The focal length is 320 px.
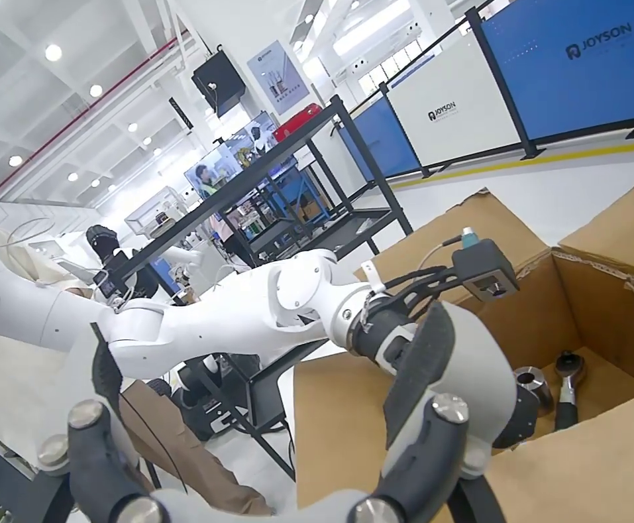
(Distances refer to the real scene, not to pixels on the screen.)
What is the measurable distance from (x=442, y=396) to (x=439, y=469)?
0.02m

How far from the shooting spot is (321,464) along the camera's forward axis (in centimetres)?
27.1

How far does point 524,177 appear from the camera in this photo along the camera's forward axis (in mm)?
2370

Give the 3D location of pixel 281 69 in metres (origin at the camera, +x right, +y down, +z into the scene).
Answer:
(-0.396, -2.102, 3.658)

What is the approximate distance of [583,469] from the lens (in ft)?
0.70

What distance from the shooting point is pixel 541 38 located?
2252 mm

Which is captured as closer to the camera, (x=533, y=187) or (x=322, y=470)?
(x=322, y=470)

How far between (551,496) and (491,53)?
10.411ft

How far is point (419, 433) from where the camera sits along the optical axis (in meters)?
0.07

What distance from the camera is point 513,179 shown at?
2.44 meters

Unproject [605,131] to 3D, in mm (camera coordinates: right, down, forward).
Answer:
(1908, -855, 2278)

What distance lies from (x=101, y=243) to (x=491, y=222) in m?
1.61

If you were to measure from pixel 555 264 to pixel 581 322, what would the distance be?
0.287 ft

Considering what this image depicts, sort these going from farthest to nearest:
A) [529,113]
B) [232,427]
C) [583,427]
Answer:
1. [529,113]
2. [232,427]
3. [583,427]

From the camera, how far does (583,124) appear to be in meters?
2.38

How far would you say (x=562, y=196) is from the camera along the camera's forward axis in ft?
6.29

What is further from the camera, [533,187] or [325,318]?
[533,187]
